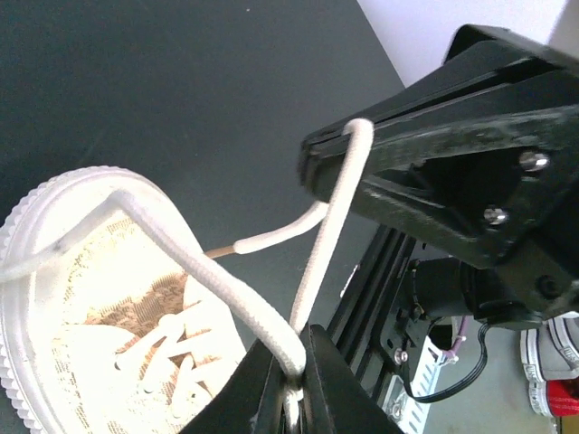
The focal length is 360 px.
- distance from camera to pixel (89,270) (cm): 14.8
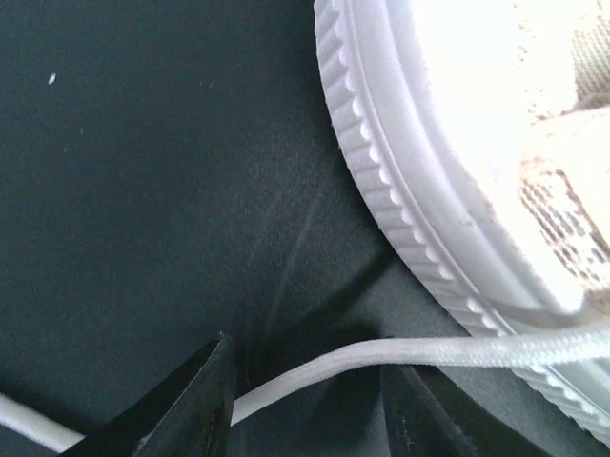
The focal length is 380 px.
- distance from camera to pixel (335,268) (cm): 10.1
